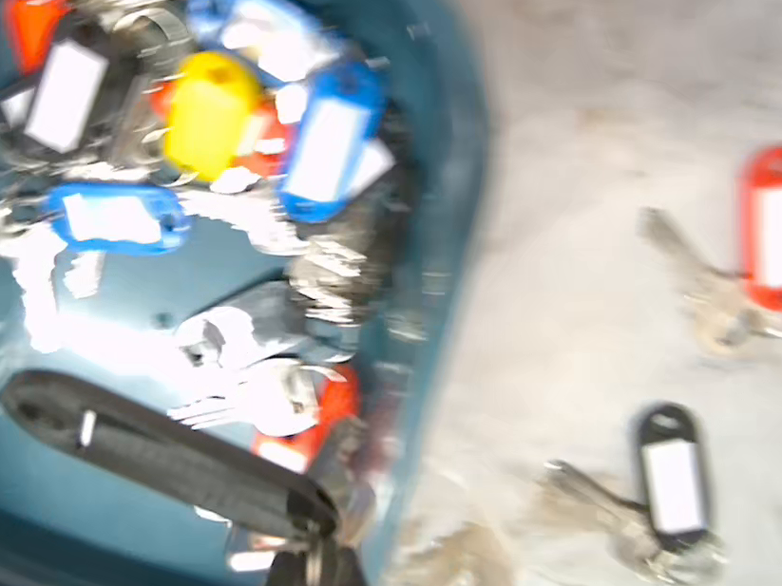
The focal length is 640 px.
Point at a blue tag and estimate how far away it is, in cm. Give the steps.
Location: (105, 217)
Opposite edges: (47, 214), (190, 222)
Span in the image = √((190 − 47)² + (222 − 214)²) = 143 px
Actual span ≈ 4.8 cm
Distance from the camera = focal length × actual span ÷ span in the image = 640 × 4.8 ÷ 143 = 21.5 cm
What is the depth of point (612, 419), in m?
0.220
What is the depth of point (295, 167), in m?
0.197
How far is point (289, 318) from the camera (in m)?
0.215
